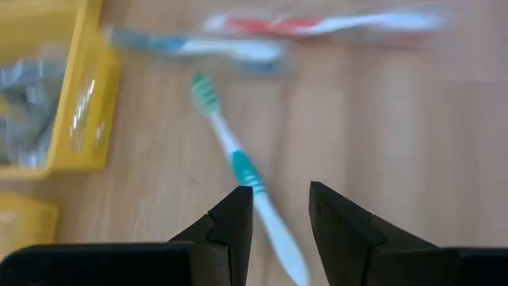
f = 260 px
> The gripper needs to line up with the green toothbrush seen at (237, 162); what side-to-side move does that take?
Left by 2.3 cm
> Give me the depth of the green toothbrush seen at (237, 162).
18.3 cm
